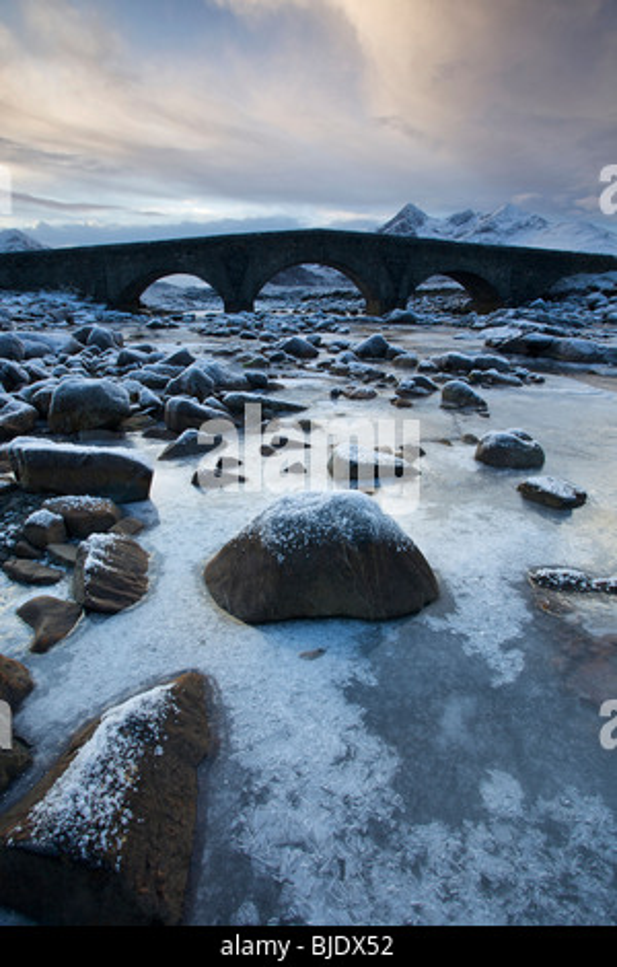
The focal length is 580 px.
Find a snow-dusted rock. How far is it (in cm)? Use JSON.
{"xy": [321, 562], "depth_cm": 195.8}
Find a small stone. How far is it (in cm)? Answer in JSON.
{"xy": [552, 492], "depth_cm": 283.3}
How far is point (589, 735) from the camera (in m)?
1.598
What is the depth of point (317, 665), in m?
1.785
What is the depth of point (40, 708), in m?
1.633
